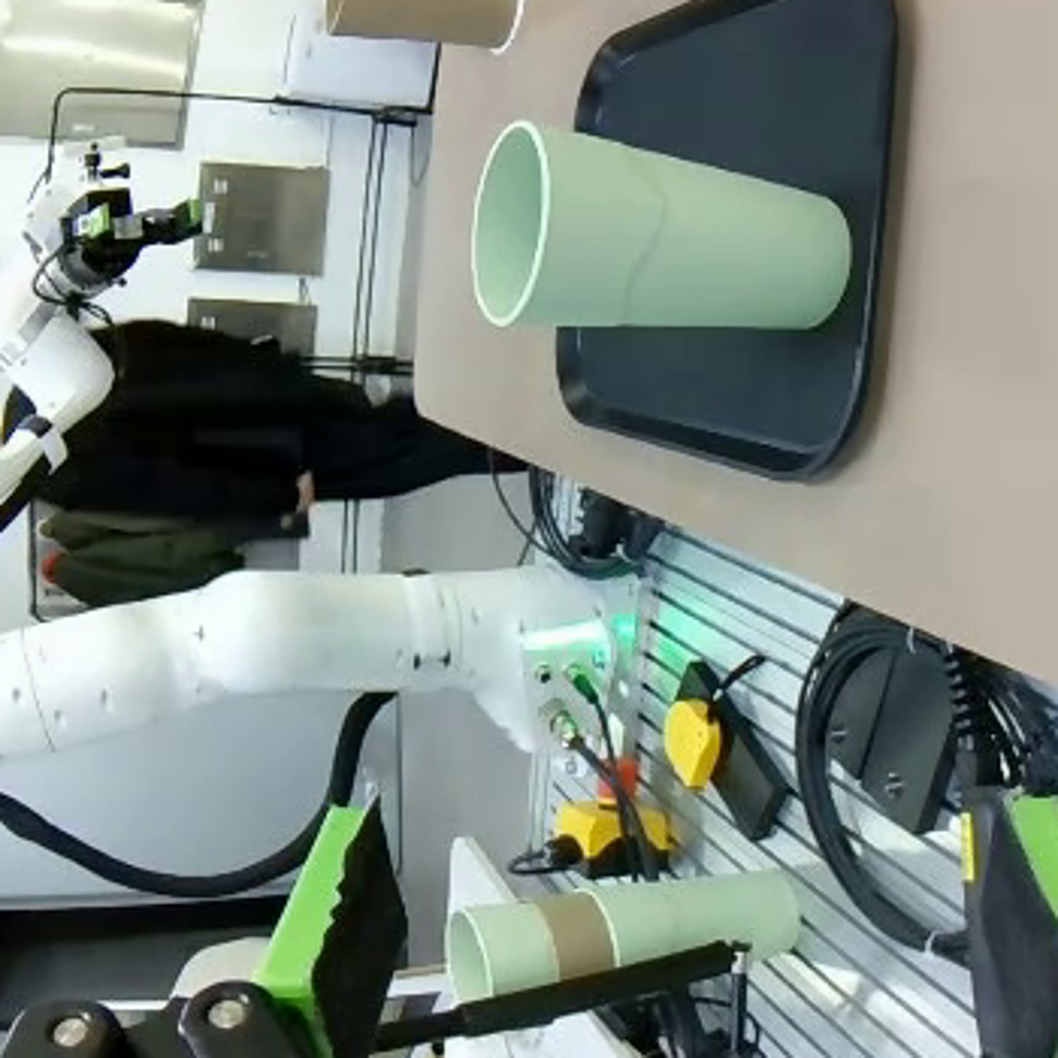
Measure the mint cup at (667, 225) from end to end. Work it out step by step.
True size: about 17.2 cm
Endpoints: (475, 223), (847, 227)
Size in the image = sqrt((847 - 475)^2 + (227 - 223)^2) = 372 px
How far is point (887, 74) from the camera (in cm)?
45.4
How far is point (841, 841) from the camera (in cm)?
72.3
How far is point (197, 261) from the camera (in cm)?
378.5
